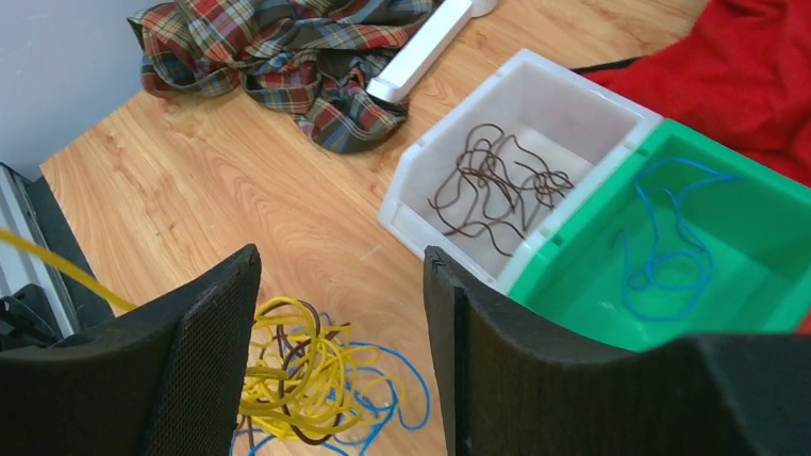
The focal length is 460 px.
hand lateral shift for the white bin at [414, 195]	right by 5 cm
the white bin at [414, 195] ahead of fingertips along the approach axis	16 cm
